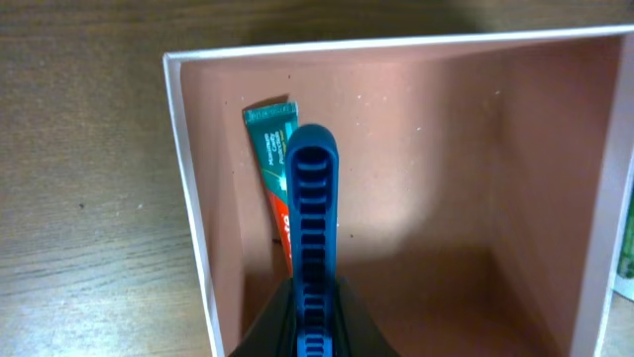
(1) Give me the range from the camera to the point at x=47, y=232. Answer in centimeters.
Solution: ~21.9 cm
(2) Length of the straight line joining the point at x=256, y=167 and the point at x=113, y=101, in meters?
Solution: ~0.098 m
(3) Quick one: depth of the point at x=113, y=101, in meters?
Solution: ~0.202 m
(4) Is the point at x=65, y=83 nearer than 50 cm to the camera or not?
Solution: yes
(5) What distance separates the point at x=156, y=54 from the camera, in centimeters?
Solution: ~19.8 cm
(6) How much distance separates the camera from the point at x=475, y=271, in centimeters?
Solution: ~25.5 cm
